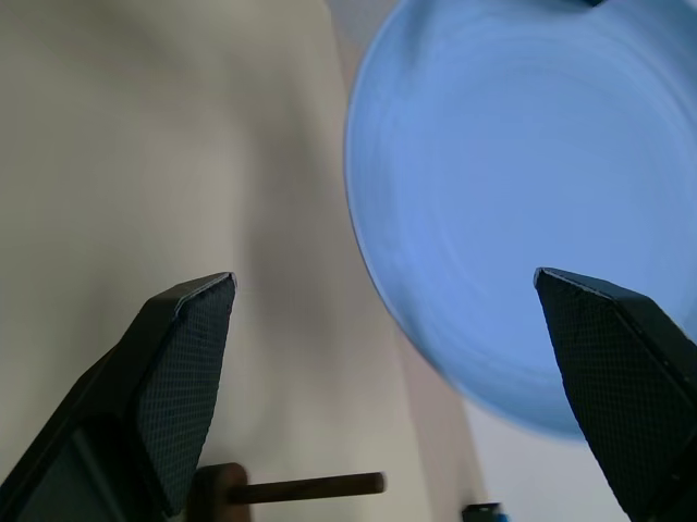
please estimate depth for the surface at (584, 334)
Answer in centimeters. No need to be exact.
8 cm
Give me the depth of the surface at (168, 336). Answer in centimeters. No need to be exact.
7 cm
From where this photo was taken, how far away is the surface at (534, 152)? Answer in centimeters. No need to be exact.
18 cm
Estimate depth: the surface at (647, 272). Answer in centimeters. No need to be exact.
17 cm
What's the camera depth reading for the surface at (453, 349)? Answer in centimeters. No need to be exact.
16 cm
